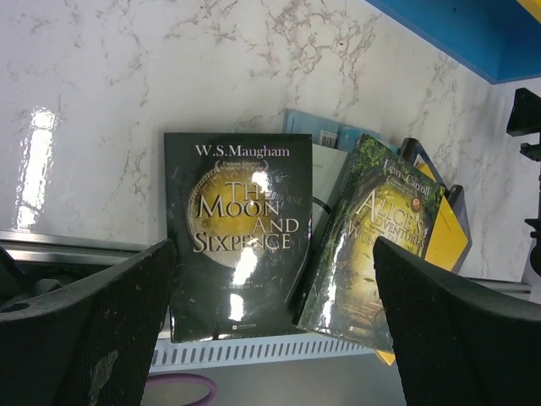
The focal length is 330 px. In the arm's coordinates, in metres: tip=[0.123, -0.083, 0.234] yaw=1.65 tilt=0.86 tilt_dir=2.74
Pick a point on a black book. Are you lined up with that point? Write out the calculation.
Black book: at (239, 188)
Where the gripper would land if lowered straight down: (175, 197)
Offset right in the picture: about 0.060 m
Offset up in the picture: about 0.008 m
Picture right, in the arm's axes = (cos(yaw), sin(yaw)) = (cos(1.65), sin(1.65)) = (-0.079, 0.997)
Picture up, in the arm's axes = (-sin(yaw), cos(yaw)) = (-0.997, -0.079)
Move = offset right * picture right + offset up * picture up = 0.060 * (-0.079, 0.997) + 0.008 * (-0.997, -0.079) = (-0.013, 0.059) m
Goal = tip + move = (0.123, -0.083) + (-0.013, 0.059) = (0.110, -0.024) m
Length of the move = sqrt((-0.013)^2 + 0.059^2) = 0.060 m
Lined up (within 0.02 m)? 0.060 >= 0.02, so no
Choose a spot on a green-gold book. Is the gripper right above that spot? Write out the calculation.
Green-gold book: at (391, 200)
Where the gripper would land if lowered straight down: (175, 197)
Offset right in the picture: about 0.228 m
Offset up in the picture: about -0.011 m
Picture right, in the arm's axes = (cos(yaw), sin(yaw)) = (cos(1.65), sin(1.65)) = (-0.079, 0.997)
Picture up, in the arm's axes = (-sin(yaw), cos(yaw)) = (-0.997, -0.079)
Move = offset right * picture right + offset up * picture up = 0.228 * (-0.079, 0.997) + (-0.011) * (-0.997, -0.079) = (-0.007, 0.228) m
Goal = tip + move = (0.123, -0.083) + (-0.007, 0.228) = (0.116, 0.145) m
Length of the move = sqrt((-0.007)^2 + 0.228^2) = 0.228 m
Lined up (within 0.02 m)? 0.228 >= 0.02, so no
